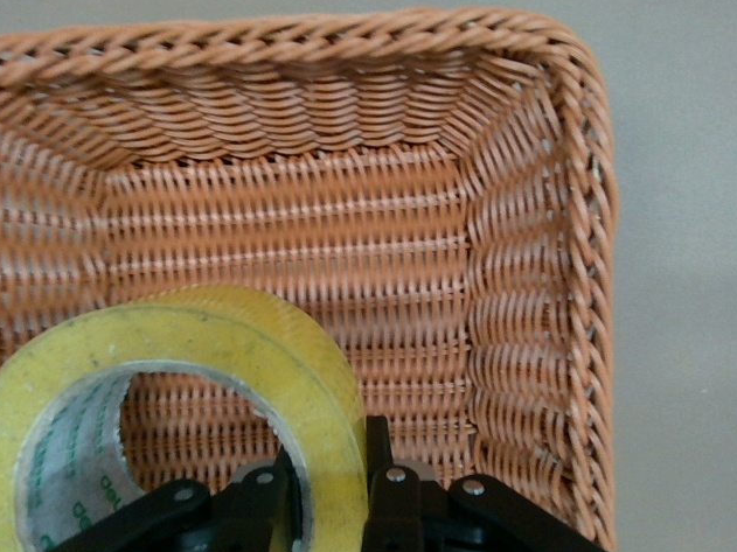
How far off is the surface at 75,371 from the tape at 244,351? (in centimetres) 4.1 cm
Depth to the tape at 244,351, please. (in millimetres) Around 112 mm.
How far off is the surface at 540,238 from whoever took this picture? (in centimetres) Roughly 16.9 cm.
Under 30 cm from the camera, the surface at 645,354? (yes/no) yes
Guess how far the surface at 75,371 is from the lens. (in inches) It's 4.3 in away.
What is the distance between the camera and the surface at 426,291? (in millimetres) Somewhere near 210 mm.
